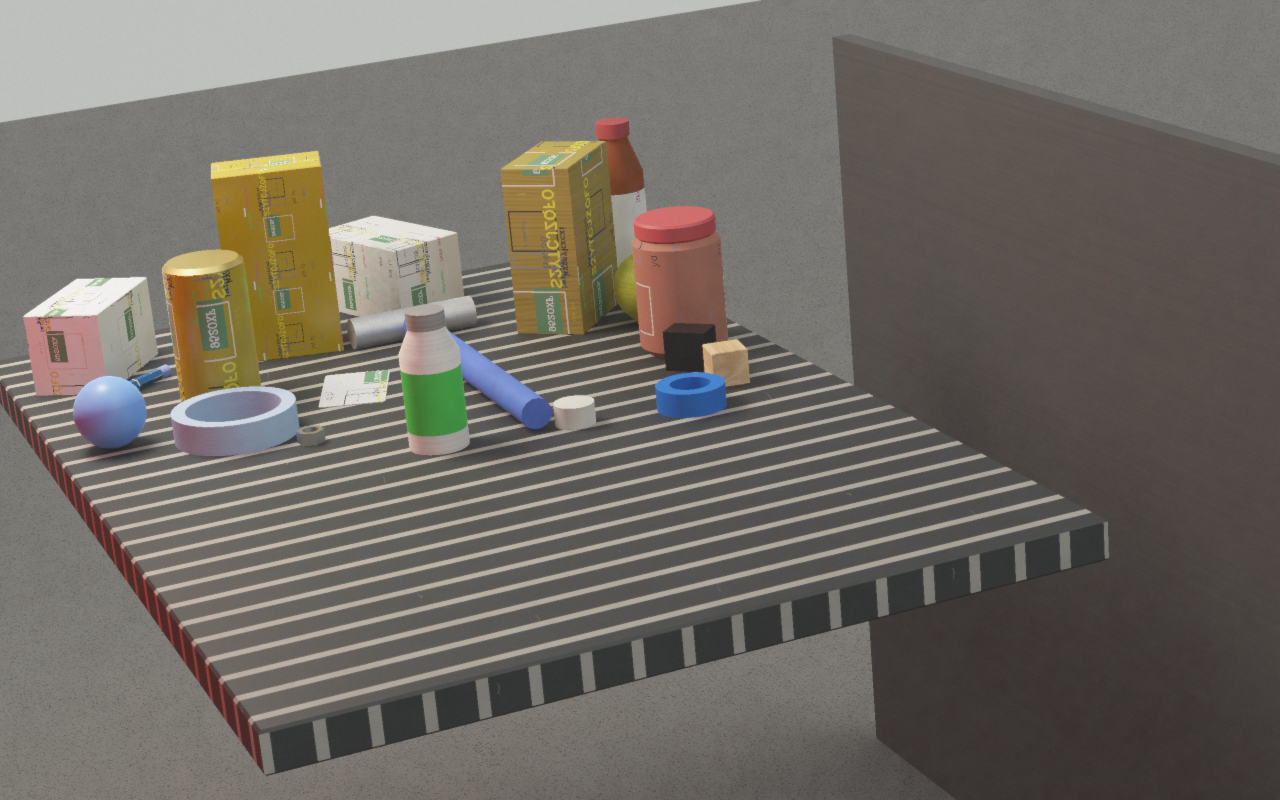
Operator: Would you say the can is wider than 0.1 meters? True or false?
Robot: false
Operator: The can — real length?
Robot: 0.11 meters
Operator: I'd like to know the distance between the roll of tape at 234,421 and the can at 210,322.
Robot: 0.11 meters
